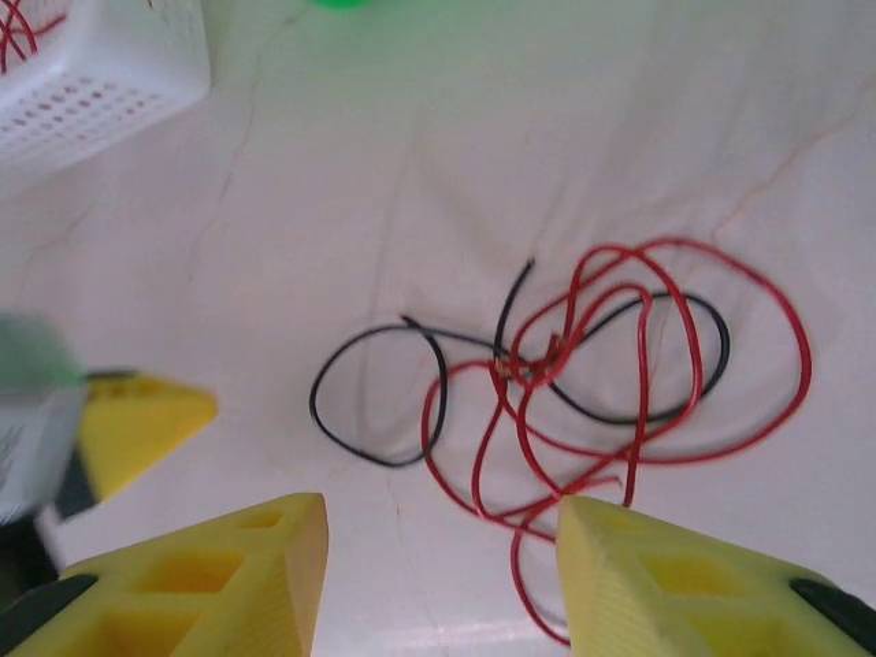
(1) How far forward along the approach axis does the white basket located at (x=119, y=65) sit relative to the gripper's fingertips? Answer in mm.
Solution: 207
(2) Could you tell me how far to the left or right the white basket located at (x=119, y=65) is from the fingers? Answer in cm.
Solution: left 15
